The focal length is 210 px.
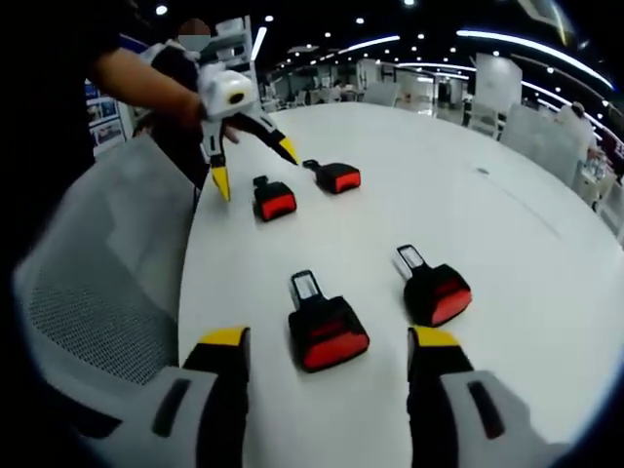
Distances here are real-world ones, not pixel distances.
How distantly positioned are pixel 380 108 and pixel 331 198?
123.7 centimetres

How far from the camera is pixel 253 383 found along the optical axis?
0.121 meters

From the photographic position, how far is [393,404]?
0.101 meters

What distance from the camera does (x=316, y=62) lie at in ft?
14.340

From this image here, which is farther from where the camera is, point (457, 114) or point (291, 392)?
point (457, 114)

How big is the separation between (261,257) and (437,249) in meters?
0.195

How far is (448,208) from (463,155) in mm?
337

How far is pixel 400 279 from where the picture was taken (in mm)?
181

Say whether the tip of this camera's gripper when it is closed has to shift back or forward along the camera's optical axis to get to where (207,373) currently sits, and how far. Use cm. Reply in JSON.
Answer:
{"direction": "back", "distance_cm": 6.5}

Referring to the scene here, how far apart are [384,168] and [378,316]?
0.992 feet

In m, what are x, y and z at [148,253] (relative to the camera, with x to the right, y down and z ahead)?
(-0.229, 0.018, 0.207)

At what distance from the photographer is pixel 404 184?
31.5 cm

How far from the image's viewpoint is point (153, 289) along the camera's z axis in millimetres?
187

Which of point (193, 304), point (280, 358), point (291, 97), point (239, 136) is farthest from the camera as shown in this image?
point (291, 97)

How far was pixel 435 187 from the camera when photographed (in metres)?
0.304

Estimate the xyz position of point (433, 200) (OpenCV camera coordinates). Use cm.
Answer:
(17.4, -6.0, 27.6)

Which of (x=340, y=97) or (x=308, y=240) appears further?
(x=340, y=97)

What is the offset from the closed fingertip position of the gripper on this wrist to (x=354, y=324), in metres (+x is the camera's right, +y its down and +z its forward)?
(0.019, -0.006, 0.002)

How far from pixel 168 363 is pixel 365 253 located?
238 millimetres

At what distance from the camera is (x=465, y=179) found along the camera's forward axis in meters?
0.326

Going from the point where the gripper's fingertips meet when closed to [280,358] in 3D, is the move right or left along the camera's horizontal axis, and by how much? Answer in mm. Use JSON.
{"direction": "left", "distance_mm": 34}

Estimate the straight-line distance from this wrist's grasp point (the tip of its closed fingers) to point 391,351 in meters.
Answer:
0.056

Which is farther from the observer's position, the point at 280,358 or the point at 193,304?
the point at 193,304

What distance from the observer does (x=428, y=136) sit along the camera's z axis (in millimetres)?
560

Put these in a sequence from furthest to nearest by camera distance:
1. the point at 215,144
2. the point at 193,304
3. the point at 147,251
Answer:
the point at 215,144
the point at 147,251
the point at 193,304

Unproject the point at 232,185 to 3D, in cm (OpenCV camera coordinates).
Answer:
(-17.2, -10.7, 37.6)

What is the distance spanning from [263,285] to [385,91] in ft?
5.735
